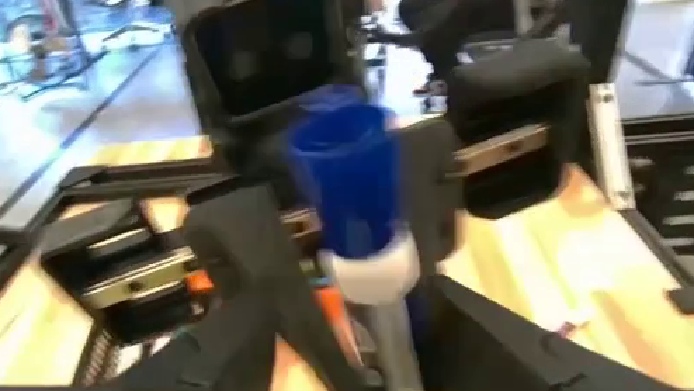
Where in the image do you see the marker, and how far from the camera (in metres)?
[351, 184], 0.081 metres

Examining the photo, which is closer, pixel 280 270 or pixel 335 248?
pixel 335 248

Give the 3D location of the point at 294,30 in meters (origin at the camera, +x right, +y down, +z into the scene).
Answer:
(-0.017, -0.051, 0.142)

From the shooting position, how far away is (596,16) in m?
0.525

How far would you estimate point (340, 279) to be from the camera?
90mm

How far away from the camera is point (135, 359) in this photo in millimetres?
387

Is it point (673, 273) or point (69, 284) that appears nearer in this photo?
point (69, 284)

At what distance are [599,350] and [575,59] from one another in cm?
32.3

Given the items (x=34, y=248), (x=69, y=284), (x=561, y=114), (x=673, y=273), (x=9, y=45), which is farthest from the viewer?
(x=9, y=45)

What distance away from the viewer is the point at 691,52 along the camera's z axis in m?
2.638

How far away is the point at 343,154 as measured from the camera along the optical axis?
0.079m

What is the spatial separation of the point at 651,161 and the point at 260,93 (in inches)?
24.93

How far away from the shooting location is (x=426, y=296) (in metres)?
0.098

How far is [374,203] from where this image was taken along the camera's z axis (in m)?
0.083

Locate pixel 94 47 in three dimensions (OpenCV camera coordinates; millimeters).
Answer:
(-2523, -1484, 4426)

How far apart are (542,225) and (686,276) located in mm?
135

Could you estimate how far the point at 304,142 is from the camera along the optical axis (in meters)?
0.087

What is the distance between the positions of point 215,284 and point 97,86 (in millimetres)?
4508
